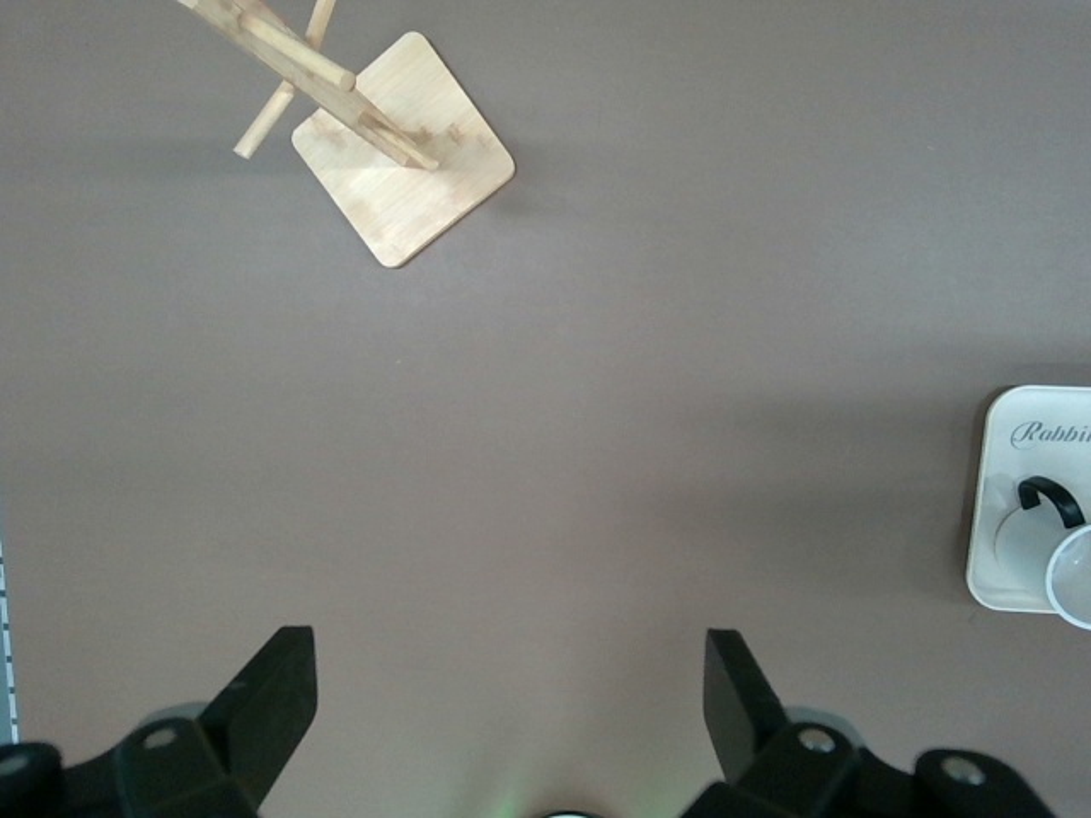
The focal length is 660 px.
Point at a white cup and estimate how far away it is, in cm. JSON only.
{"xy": [1044, 541], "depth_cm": 57.1}
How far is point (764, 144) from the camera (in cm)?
60.5
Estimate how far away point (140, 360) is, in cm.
68.3
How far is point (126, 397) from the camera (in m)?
0.690
